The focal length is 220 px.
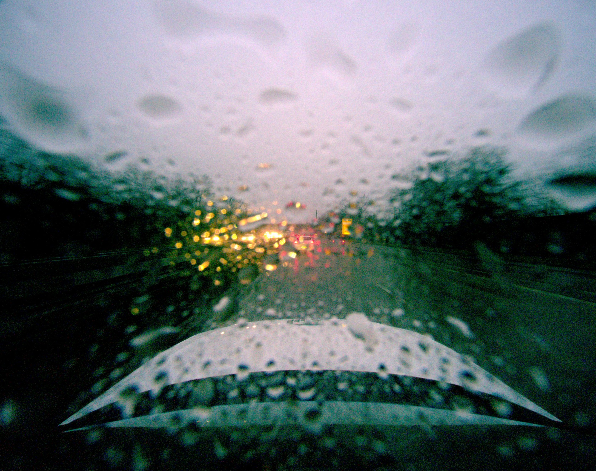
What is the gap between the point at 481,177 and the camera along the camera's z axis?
23.8 metres

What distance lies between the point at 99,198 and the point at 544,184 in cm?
3902

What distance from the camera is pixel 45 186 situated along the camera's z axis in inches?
720

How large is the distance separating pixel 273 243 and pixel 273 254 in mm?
6305

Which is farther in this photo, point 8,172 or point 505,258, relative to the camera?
point 8,172

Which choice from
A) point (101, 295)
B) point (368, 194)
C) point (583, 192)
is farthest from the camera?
point (368, 194)

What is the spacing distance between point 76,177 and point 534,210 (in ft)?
128

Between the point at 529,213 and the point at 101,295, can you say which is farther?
the point at 529,213

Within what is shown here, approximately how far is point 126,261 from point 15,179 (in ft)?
71.5

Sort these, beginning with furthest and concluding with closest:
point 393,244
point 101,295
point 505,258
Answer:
1. point 393,244
2. point 505,258
3. point 101,295

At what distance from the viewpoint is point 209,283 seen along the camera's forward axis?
666 cm

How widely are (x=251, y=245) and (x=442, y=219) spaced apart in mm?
25710

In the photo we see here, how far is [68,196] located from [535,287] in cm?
3085

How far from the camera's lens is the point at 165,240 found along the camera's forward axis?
3134 cm

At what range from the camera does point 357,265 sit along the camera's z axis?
194 ft

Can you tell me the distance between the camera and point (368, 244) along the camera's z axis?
2323 inches

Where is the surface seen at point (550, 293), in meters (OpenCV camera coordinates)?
(6.35, 1.49, 5.70)

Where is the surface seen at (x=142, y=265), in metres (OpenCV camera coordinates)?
(-3.05, 0.60, 4.26)

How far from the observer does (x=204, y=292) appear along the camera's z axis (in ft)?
19.0

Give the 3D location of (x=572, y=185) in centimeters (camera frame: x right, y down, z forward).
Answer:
(1875, -333, 1547)

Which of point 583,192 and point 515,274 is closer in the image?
point 515,274

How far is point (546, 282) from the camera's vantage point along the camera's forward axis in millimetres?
6989

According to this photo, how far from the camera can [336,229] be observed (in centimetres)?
6066
